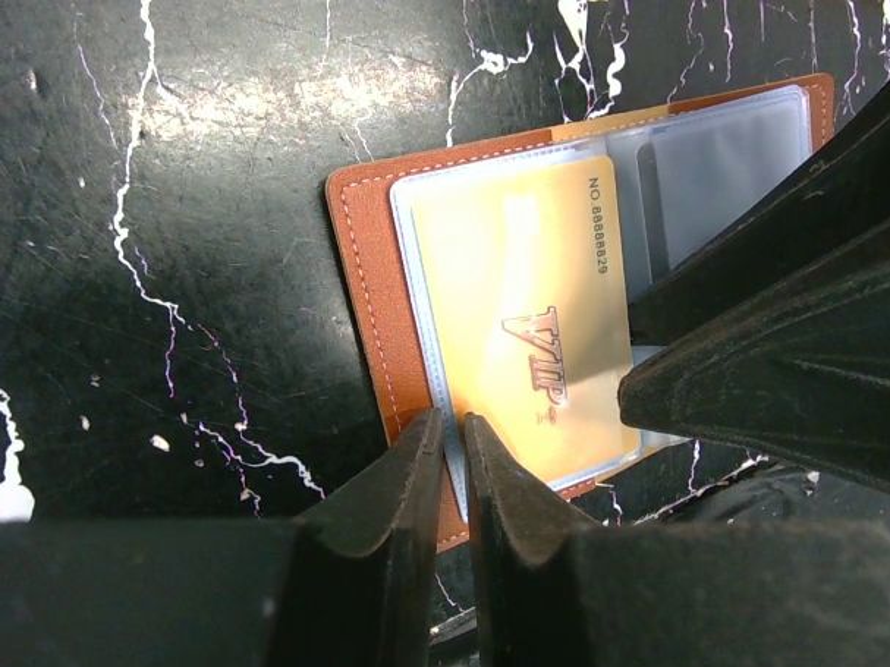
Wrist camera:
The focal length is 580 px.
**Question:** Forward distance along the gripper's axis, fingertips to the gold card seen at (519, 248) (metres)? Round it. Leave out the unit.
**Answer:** 0.03

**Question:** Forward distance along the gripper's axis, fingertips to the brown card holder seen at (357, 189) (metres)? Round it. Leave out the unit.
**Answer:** 0.03

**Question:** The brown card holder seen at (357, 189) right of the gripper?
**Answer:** Nope

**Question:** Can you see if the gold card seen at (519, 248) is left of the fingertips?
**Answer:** Nope

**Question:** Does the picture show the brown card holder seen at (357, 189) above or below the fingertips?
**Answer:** Above

